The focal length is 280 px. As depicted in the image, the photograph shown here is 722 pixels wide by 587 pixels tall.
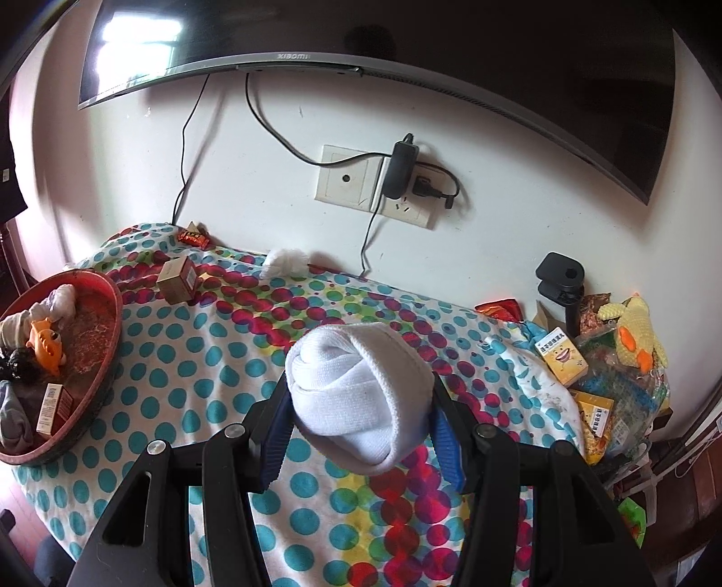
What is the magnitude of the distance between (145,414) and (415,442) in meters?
0.270

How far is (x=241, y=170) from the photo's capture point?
1.240 ft

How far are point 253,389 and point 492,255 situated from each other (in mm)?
387

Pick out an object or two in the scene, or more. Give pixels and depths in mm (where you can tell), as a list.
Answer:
- rolled white sock (361,397): 85 mm
- red round tray (115,316)

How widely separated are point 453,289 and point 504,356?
0.149 meters

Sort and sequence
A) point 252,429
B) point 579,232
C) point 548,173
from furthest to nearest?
1. point 579,232
2. point 548,173
3. point 252,429

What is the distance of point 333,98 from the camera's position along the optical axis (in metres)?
0.298

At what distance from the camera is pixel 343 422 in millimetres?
85

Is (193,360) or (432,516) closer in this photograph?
(432,516)

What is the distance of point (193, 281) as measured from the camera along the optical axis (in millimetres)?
336

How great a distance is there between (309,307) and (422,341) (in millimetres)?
164

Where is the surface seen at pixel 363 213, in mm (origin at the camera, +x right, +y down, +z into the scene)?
(6, -139, 398)

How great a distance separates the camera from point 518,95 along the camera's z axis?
184 millimetres

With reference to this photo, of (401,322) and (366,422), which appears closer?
(366,422)

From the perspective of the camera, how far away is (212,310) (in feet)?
1.076

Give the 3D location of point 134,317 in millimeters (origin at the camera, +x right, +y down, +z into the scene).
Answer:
(-310, 15, 289)

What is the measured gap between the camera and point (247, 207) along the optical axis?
417 millimetres

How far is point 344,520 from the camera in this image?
184mm
